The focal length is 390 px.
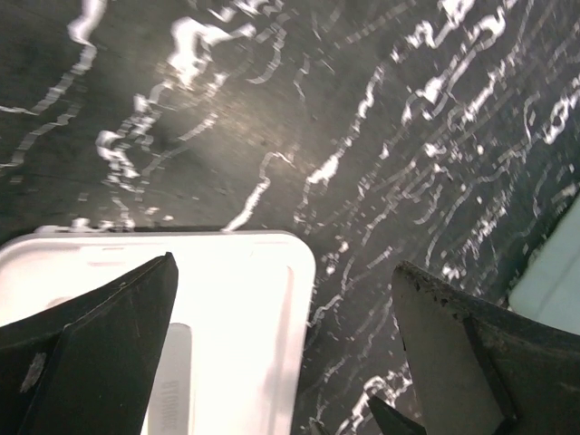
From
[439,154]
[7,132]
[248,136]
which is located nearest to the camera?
[7,132]

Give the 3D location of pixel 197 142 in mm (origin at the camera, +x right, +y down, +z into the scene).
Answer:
(-60, -49, 255)

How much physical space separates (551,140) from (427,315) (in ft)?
1.184

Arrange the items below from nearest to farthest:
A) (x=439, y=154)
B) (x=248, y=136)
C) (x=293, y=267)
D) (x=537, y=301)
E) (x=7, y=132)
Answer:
1. (x=7, y=132)
2. (x=248, y=136)
3. (x=293, y=267)
4. (x=439, y=154)
5. (x=537, y=301)

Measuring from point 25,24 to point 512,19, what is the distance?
13.67 inches

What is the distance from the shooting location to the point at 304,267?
11.99 inches

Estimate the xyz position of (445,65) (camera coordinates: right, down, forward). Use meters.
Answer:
(0.123, -0.120, 0.309)

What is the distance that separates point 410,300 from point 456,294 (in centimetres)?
2.2

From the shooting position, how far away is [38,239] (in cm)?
22.9

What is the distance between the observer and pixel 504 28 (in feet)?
1.050

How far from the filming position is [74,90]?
220 millimetres

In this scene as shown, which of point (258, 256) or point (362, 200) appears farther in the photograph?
point (362, 200)

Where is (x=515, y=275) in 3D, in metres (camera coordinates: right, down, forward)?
(0.246, 0.063, 0.425)

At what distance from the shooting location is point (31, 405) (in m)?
0.067

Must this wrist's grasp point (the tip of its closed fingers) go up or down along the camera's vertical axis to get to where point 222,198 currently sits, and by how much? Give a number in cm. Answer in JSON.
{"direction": "up", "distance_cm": 3.3}

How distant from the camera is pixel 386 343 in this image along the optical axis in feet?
1.248

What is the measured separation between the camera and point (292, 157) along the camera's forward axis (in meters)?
0.283

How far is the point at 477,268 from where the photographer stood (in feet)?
1.303

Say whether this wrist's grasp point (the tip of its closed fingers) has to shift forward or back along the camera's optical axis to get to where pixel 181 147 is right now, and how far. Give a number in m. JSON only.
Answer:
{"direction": "forward", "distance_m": 0.103}

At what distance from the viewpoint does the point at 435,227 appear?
1.172ft

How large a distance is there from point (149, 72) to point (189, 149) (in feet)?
0.169

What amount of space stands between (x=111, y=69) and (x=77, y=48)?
0.020 meters

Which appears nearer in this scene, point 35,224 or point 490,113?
point 35,224

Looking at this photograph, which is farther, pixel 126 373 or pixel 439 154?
pixel 439 154

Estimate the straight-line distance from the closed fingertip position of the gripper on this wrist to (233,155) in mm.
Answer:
137

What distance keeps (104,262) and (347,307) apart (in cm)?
20.3

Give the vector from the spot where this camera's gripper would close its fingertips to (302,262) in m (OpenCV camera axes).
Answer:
(0.013, 0.015, 0.153)
